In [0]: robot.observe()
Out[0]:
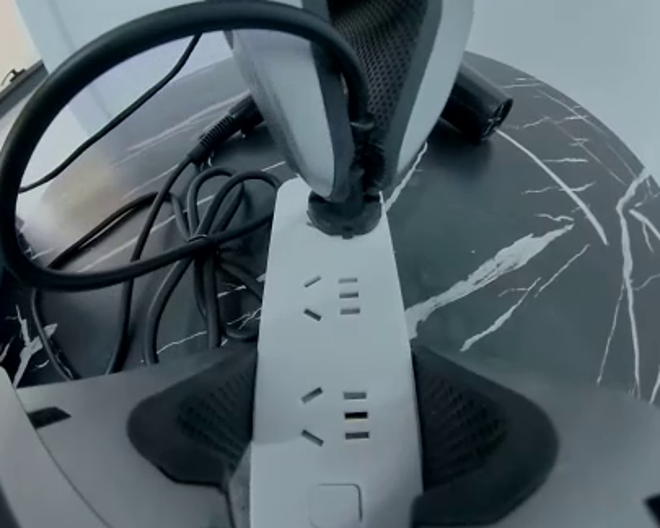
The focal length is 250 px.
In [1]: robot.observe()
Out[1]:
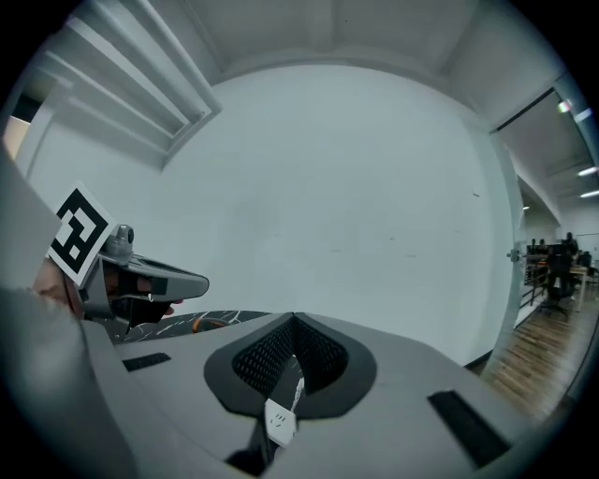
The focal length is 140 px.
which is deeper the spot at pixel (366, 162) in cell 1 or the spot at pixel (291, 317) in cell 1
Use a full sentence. Between the spot at pixel (366, 162) in cell 1 and the spot at pixel (291, 317) in cell 1, the more distant from the lens is the spot at pixel (366, 162) in cell 1.
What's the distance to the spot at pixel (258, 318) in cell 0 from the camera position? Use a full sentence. From the lens, the spot at pixel (258, 318) in cell 0 is about 4.9 inches away.
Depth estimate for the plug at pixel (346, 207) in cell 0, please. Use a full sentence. The distance from the camera to the plug at pixel (346, 207) in cell 0 is 3.8 inches.
